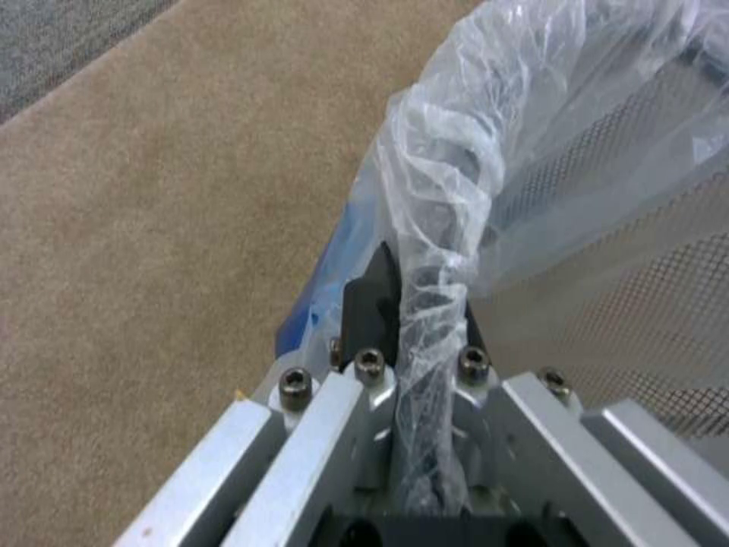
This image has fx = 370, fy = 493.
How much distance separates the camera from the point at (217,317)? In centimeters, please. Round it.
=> approx. 40 centimeters
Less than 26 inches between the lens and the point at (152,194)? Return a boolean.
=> true
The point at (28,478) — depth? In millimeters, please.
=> approx. 325 millimeters
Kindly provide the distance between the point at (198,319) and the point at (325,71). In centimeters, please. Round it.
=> approx. 31 centimeters
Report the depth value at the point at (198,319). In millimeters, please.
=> approx. 395 millimeters
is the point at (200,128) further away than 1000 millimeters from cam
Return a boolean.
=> false
